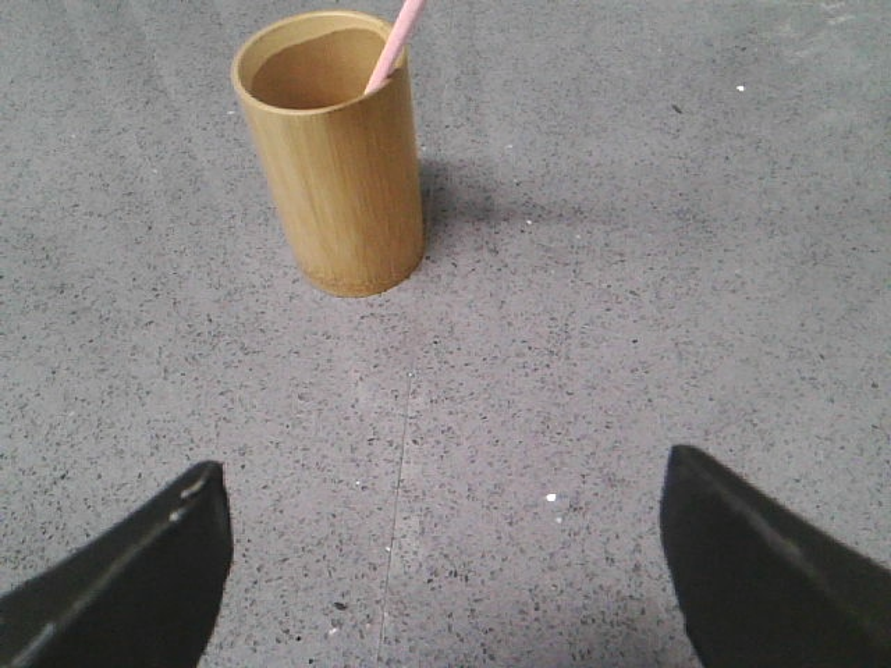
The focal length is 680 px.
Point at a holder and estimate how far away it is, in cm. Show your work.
Pixel: (334, 153)
Edges: (258, 149), (417, 148)
Size in pixels = √((417 - 258)² + (149 - 148)²) = 159 px
Actual size ≈ 7.8 cm
Depth = focal length × actual size / size in pixels = 680 × 7.8 / 159 = 33.4 cm
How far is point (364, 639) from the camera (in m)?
0.287
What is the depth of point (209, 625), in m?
0.103
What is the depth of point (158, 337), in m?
0.386
